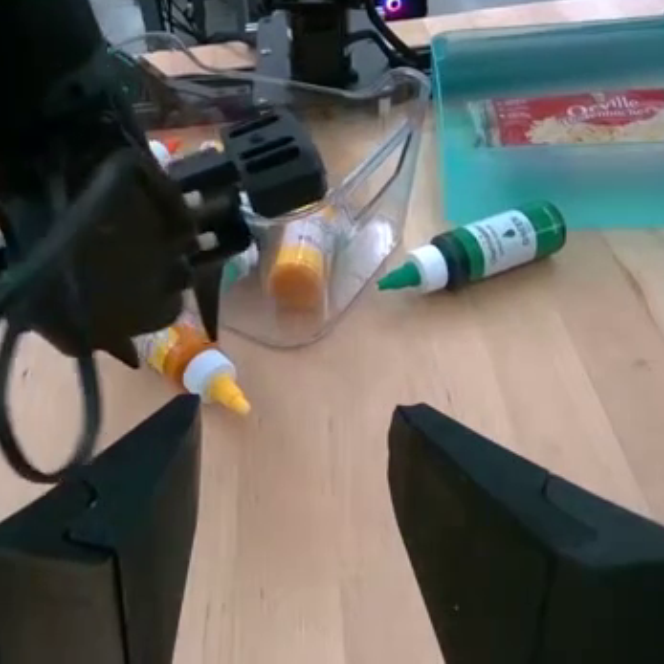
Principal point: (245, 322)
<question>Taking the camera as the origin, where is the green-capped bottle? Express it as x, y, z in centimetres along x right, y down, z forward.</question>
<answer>[16.1, -4.6, 37.3]</answer>
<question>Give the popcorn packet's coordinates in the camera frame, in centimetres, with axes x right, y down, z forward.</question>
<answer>[31.1, -15.3, 46.9]</answer>
